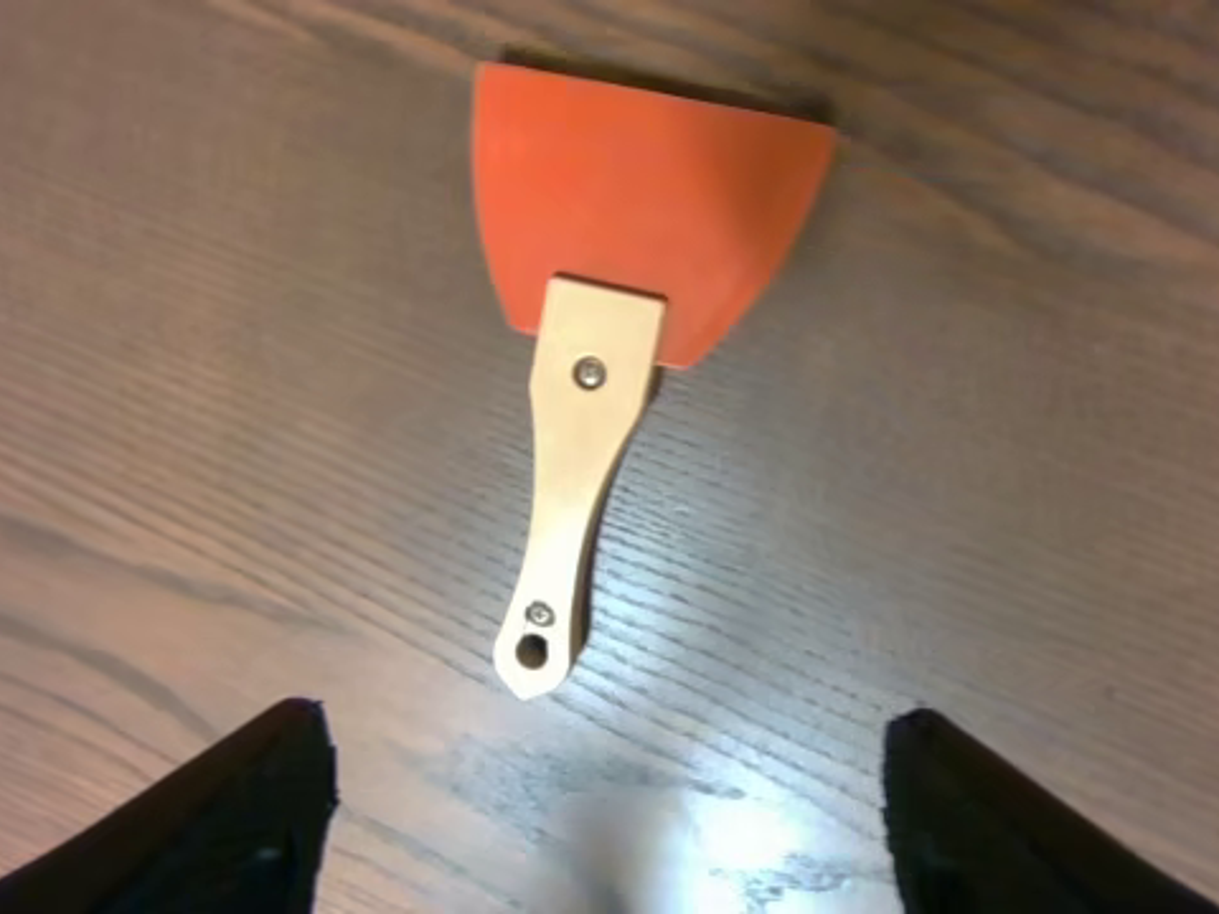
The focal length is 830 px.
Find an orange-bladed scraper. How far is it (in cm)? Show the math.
Pixel: (643, 186)
Edge pixels: (545, 691), (658, 92)
Size in the image = sqrt((658 - 545)^2 + (691 - 92)^2) = 610 px
Physical size: about 17.7 cm
Distance = focal length * physical size / size in the image = 830 * 17.7 / 610 = 24.1 cm
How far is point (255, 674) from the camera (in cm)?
29.9
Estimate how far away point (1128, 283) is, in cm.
21.7
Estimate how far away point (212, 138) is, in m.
0.264
